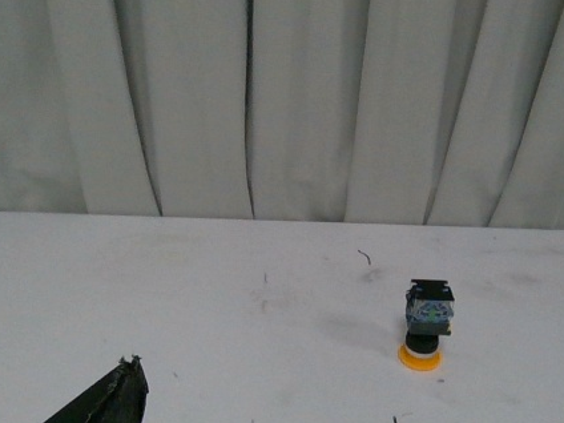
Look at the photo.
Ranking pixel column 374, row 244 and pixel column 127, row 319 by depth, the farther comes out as pixel column 374, row 244.
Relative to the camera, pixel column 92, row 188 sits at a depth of 0.683m.
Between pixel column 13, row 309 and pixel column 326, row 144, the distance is 0.379m.
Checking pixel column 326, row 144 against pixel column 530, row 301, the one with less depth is pixel column 530, row 301.
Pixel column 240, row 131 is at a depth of 0.628m.
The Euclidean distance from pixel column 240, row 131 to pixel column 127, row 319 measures 0.250m.
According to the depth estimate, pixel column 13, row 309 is 0.529m from the camera.
